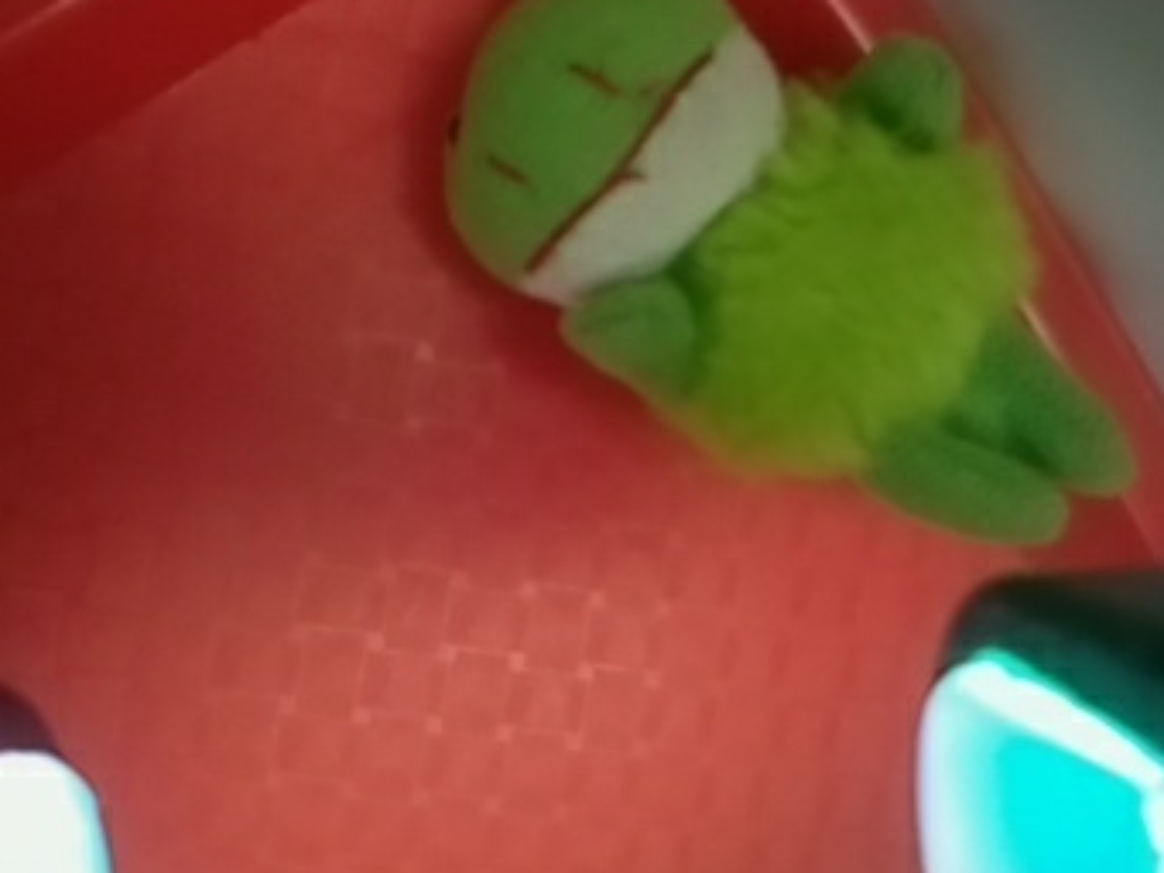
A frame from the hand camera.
the green animal at [795, 261] grip opening: 6.0 cm
dist the green animal at [795, 261] to the tray at [49, 354]: 7.6 cm
depth at the green animal at [795, 261]: 10.4 cm
